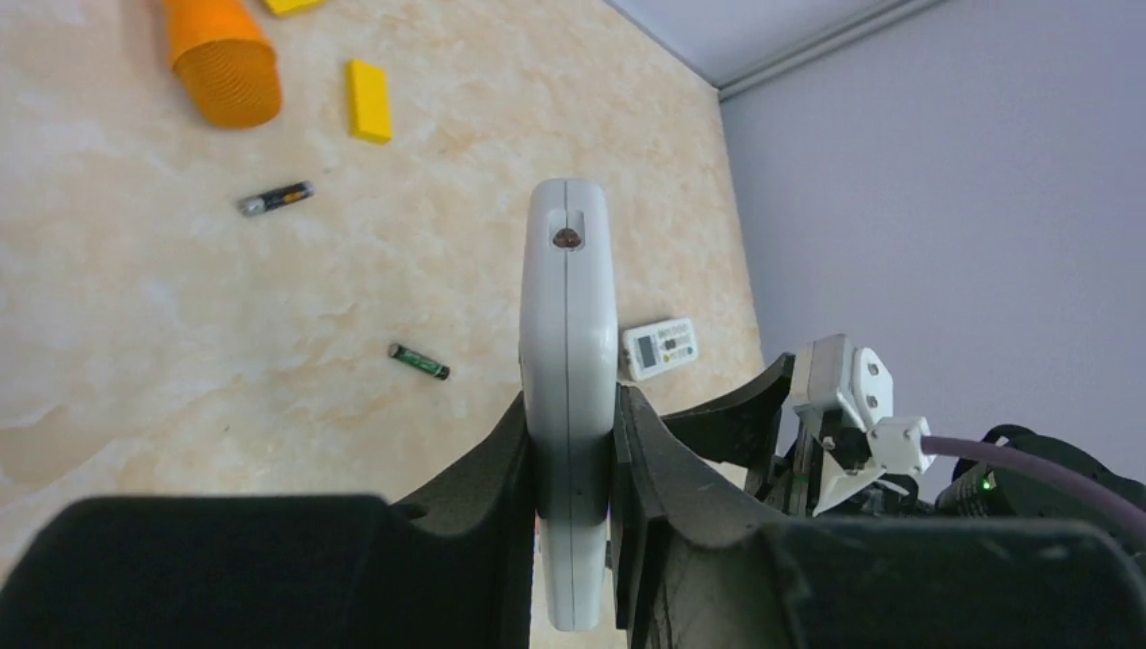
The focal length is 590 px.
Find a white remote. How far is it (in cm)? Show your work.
Pixel: (658, 344)
Opposite edges: (654, 323), (666, 370)
Size in pixels = √((666 − 654)² + (370 − 323)²) = 49 px
Physical size ≈ 4.9 cm
Distance = focal length × physical size ÷ size in pixels = 590 × 4.9 ÷ 49 = 59.0 cm
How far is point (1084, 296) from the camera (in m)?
0.67
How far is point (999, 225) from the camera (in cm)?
72.0
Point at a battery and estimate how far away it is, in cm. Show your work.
Pixel: (419, 361)
Opposite edges: (389, 347), (449, 375)
Size in pixels = √((449 − 389)² + (375 − 347)²) = 66 px
Physical size ≈ 4.5 cm
Distance = focal length × physical size ÷ size in pixels = 590 × 4.5 ÷ 66 = 40.2 cm
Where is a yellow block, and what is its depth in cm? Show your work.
Pixel: (372, 129)
Opposite edges: (367, 64), (371, 141)
Size in pixels = √((371 − 367)² + (141 − 64)²) = 77 px
Physical size ≈ 5.3 cm
Distance = focal length × physical size ÷ size in pixels = 590 × 5.3 ÷ 77 = 40.6 cm
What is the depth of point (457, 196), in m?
0.44
